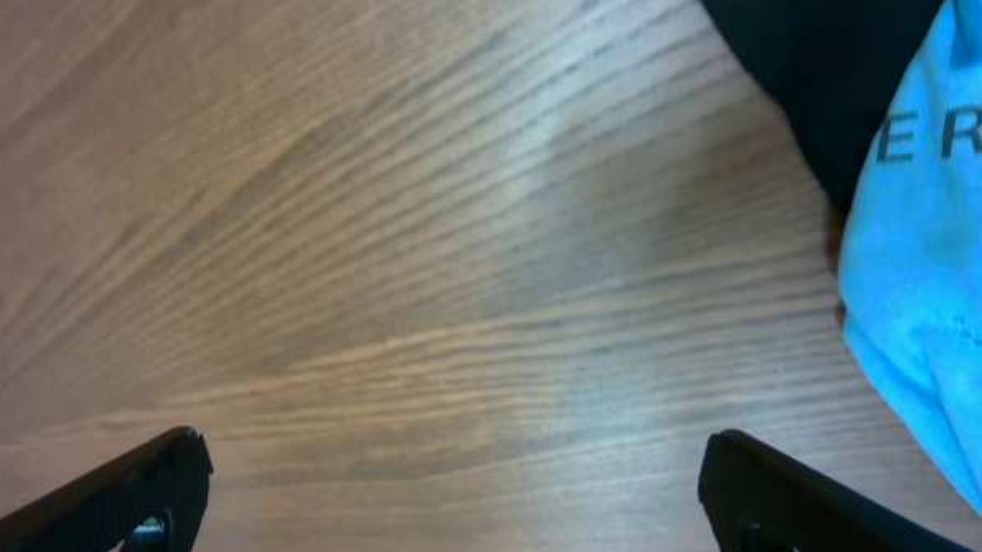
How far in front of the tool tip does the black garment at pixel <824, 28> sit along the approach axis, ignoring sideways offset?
The black garment at pixel <824, 28>: 114 mm.
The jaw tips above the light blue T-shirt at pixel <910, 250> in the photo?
No.
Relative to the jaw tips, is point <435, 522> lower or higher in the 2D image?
Point <435, 522> is lower in the 2D image.
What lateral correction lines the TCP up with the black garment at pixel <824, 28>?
118 mm right to line up with the black garment at pixel <824, 28>.
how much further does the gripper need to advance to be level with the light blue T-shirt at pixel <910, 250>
Approx. 91 mm.
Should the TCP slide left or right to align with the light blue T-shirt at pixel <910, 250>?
Going by the photo, right.
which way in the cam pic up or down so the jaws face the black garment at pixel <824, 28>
Up, in its own frame.
